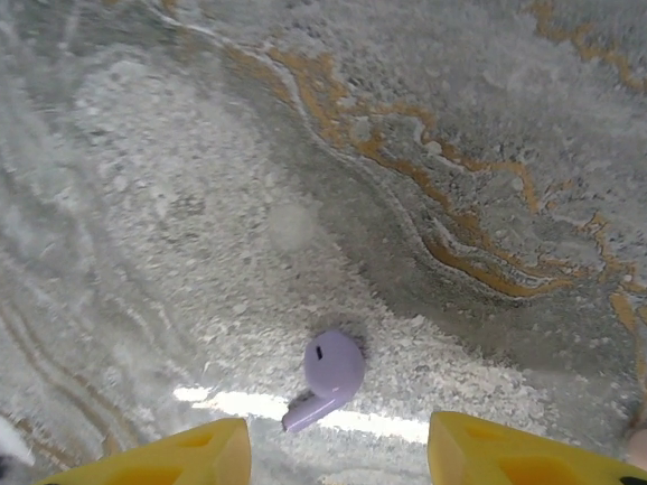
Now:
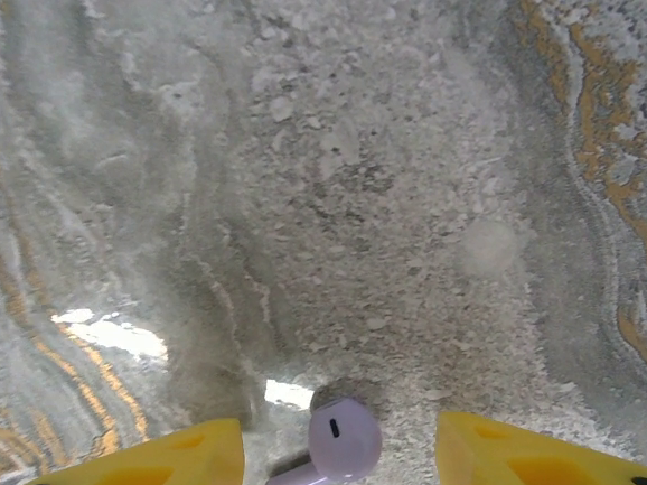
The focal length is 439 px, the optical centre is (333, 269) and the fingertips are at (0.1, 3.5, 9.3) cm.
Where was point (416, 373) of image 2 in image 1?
[287, 340]
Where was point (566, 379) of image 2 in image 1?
[413, 313]
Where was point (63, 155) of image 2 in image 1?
[23, 255]
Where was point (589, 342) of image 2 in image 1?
[414, 275]
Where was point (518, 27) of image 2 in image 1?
[234, 69]
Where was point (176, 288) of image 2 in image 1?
[109, 320]
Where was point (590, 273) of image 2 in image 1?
[381, 218]
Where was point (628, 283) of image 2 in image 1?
[419, 215]
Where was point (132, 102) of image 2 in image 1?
[45, 211]
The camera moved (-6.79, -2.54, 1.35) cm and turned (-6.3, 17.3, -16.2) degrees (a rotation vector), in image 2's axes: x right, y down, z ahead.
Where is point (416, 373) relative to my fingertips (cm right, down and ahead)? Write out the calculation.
Match in image 1: (287, 340)
Lens distortion: small
With the camera's turn undone = (287, 340) rotated by (6.3, -17.3, 16.2) degrees = (134, 259)
Disparity in x = 134 - 416 = -282 px
Pixels from centre = 134 - 333 = -199 px
Depth = (focal length * move right - pixels from centre * move ahead) / disparity = (439 * (-6.79) - (-199) * 1.35) / (-282) = (-2980.81 - (-268.65)) / (-282) = -2712.16 / (-282) = 9.6 cm
Right of the camera = (x - centre x) * depth / focal length = (416 - 333) * 9.6 / 439 = 1.8 cm
Down from the camera = (y - centre y) * depth / focal length = (373 - 269) * 9.6 / 439 = 2.3 cm
Offset = (right, down, depth) - fingertips = (1.8, 2.3, 9.6) - (0.1, 3.5, 9.3) = (1.7, -1.2, 0.3) cm
Between the fingers? maybe
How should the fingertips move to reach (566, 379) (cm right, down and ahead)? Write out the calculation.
Match in image 1: (413, 313)
Lens distortion: small
With the camera's turn undone = (413, 313) rotated by (6.3, -17.3, 16.2) degrees = (272, 266)
Disparity in x = 272 - 566 = -294 px
Pixels from centre = 272 - 333 = -61 px
Depth = (focal length * move right - pixels from centre * move ahead) / disparity = (439 * (-6.79) - (-61) * 1.35) / (-294) = (-2980.81 - (-82.35)) / (-294) = -2898.46 / (-294) = 9.9 cm
Right of the camera = (x - centre x) * depth / focal length = (566 - 333) * 9.9 / 439 = 5.3 cm
Down from the camera = (y - centre y) * depth / focal length = (379 - 269) * 9.9 / 439 = 2.5 cm
Offset = (right, down, depth) - fingertips = (5.3, 2.5, 9.9) - (0.1, 3.5, 9.3) = (5.2, -1.0, 0.6) cm
Between the fingers? no
